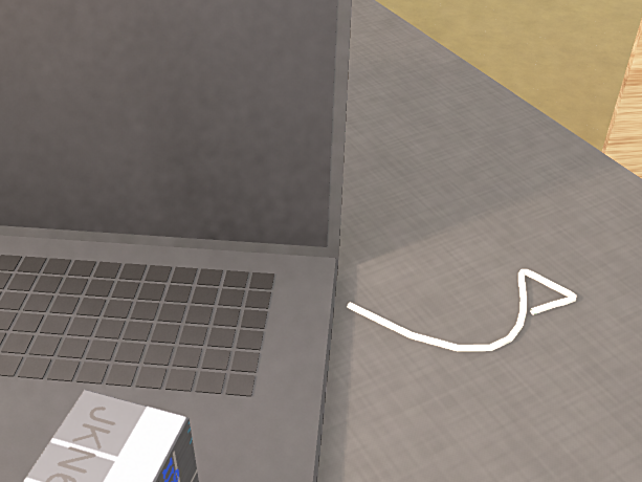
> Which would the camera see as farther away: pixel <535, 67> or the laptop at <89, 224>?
Pixel <535, 67> is the more distant one.
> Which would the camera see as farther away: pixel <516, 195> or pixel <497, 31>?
Pixel <497, 31> is the more distant one.
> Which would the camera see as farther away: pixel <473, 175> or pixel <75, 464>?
Pixel <473, 175> is the more distant one.
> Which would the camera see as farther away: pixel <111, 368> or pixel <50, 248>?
Pixel <50, 248> is the more distant one.
